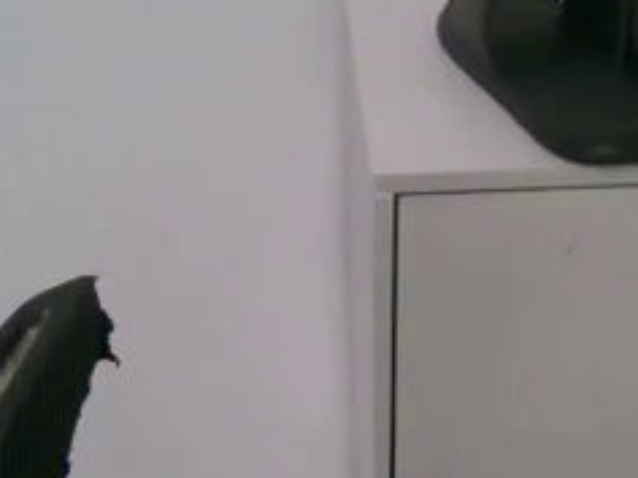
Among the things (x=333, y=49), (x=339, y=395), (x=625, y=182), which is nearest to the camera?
(x=625, y=182)

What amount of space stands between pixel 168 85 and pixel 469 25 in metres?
0.296

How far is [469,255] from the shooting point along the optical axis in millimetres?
443

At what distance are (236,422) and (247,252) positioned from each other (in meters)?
0.203

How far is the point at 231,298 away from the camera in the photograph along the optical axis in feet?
2.695

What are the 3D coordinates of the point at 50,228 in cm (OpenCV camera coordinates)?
(-23.3, -0.8, 77.9)

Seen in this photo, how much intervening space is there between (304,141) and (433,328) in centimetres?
32.1

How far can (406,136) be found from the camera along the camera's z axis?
1.462ft

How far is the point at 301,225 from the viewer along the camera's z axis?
0.787 meters

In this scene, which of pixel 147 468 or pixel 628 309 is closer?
pixel 628 309

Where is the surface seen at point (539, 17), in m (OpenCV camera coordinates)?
(0.136, -0.135, 0.550)

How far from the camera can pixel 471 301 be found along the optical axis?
0.459 m

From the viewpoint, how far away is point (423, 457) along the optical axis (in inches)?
20.39

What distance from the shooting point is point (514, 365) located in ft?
1.594

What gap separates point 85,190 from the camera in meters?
0.764

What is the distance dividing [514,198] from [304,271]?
15.73 inches

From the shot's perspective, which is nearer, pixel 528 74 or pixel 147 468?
pixel 528 74

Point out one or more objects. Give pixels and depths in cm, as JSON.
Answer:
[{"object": "shut cabinet door", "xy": [593, 465], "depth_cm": 53.7}]
